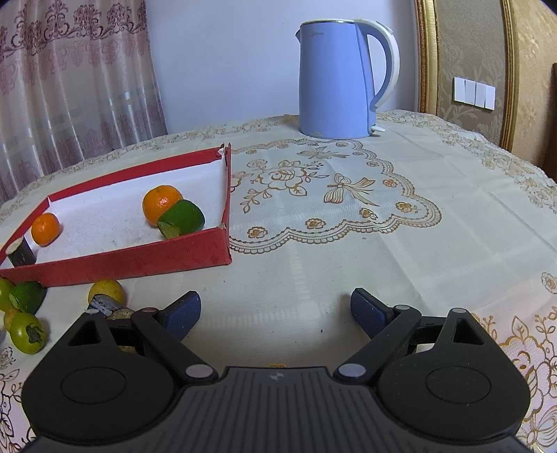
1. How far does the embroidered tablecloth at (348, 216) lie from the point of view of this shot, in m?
Roughly 0.231 m.
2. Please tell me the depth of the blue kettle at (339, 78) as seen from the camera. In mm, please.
The camera is 378 mm from the blue kettle at (339, 78).
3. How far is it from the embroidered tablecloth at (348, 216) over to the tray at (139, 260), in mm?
Looks like 180 mm.
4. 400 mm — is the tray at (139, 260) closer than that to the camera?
Yes.
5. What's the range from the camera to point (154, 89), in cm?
Depth: 108.3 cm.
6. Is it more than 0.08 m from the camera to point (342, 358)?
Yes.
